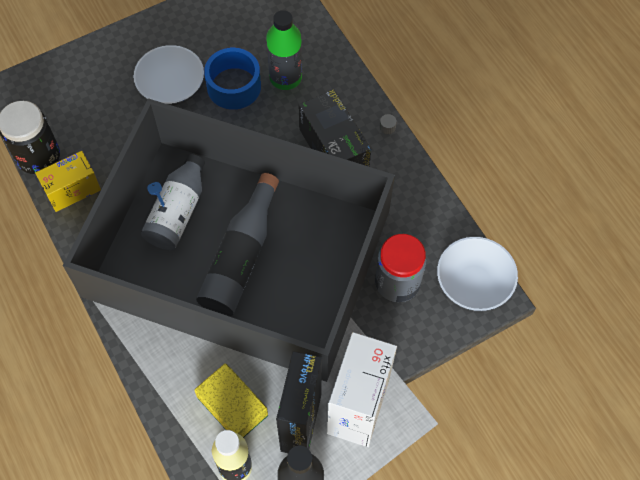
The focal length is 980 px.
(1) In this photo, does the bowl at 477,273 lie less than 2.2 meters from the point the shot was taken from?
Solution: Yep
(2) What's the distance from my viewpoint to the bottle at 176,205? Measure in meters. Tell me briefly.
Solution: The bottle at 176,205 sits about 1.50 meters away.
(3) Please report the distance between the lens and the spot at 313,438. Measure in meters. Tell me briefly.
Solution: Somewhere near 1.41 meters.
